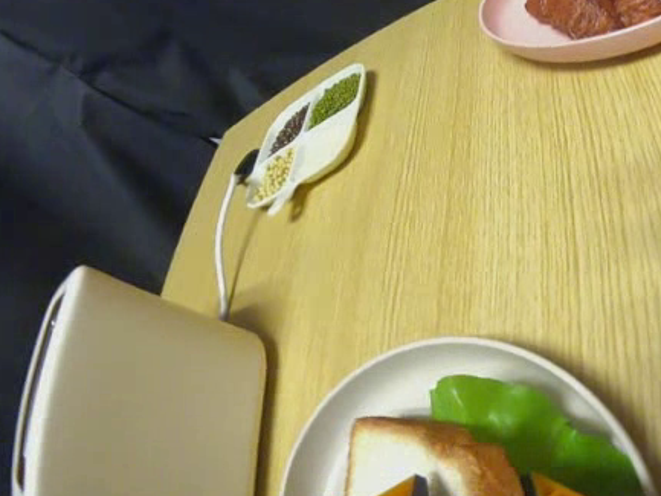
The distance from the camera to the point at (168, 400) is 0.286 m.
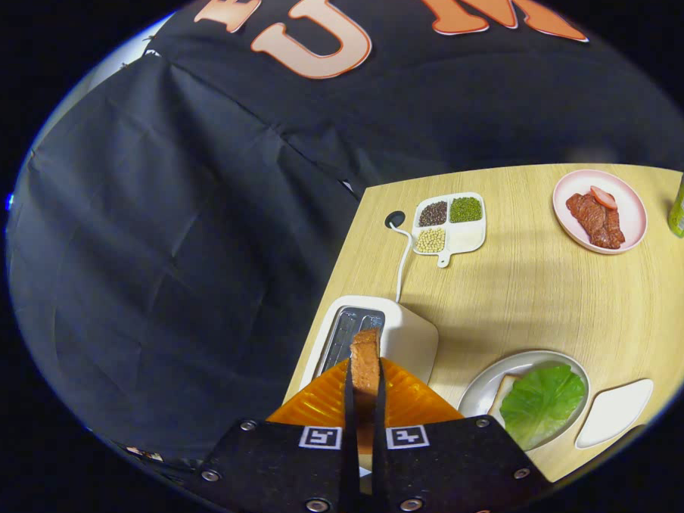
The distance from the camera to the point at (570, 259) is 0.277 m.
